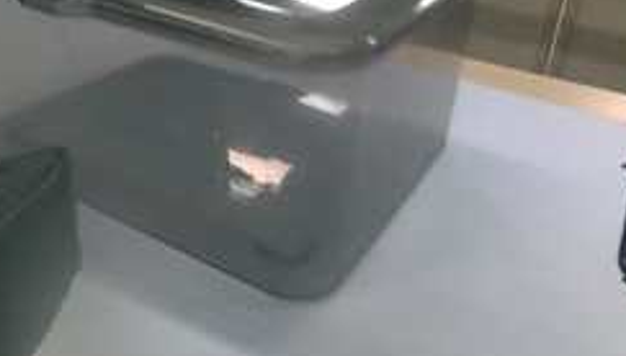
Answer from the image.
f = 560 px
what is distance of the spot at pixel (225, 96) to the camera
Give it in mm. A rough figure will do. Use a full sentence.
The image puts the spot at pixel (225, 96) at a depth of 181 mm.

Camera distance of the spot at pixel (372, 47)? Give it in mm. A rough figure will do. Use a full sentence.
Relative to the camera, the spot at pixel (372, 47) sits at a depth of 169 mm.

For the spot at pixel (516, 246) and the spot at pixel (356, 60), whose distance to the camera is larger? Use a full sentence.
Comparing the spot at pixel (516, 246) with the spot at pixel (356, 60), the object at greater depth is the spot at pixel (516, 246).

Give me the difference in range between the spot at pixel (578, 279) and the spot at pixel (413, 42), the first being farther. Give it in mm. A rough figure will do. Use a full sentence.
With the spot at pixel (413, 42) set to zero depth, the spot at pixel (578, 279) sits at 33 mm.

